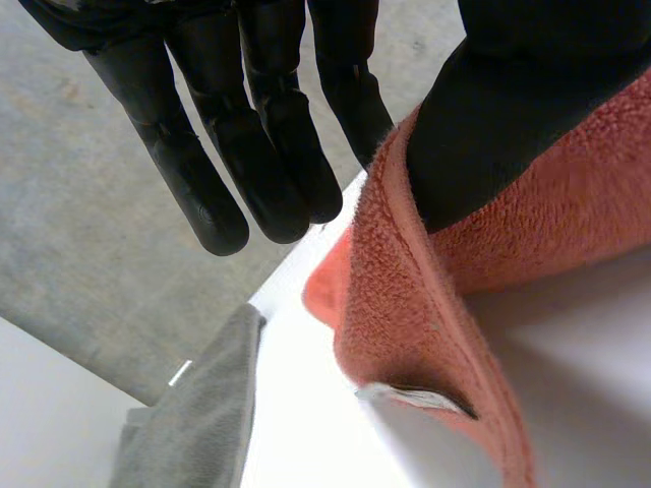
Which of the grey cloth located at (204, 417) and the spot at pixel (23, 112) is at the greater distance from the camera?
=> the spot at pixel (23, 112)
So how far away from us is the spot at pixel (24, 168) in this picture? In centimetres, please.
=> about 57.2 centimetres
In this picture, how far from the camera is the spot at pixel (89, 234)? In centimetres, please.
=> about 60.8 centimetres
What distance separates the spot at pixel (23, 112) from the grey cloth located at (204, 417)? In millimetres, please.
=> about 508 millimetres
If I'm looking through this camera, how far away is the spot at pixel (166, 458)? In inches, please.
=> about 13.9 inches
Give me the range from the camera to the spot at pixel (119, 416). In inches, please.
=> about 22.9 inches
